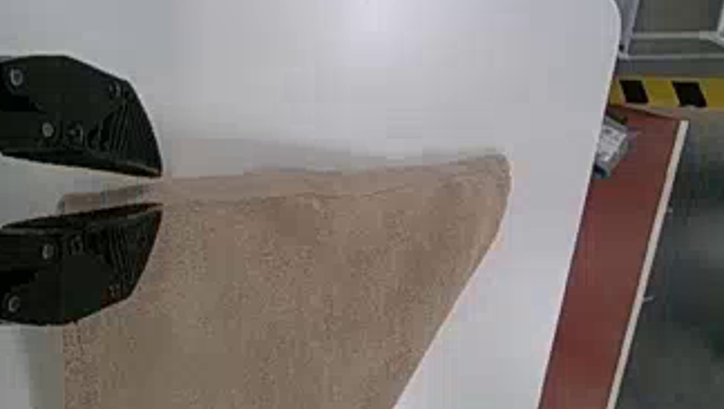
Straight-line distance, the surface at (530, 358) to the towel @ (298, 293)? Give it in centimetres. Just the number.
32.2
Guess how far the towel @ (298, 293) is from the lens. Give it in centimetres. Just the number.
29.4
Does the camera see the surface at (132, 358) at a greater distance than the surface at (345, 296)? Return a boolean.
False
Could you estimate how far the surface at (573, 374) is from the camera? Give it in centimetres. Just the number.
252.3
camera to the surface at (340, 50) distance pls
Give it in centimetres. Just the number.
29.0
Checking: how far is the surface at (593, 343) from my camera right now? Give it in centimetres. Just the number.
258.6
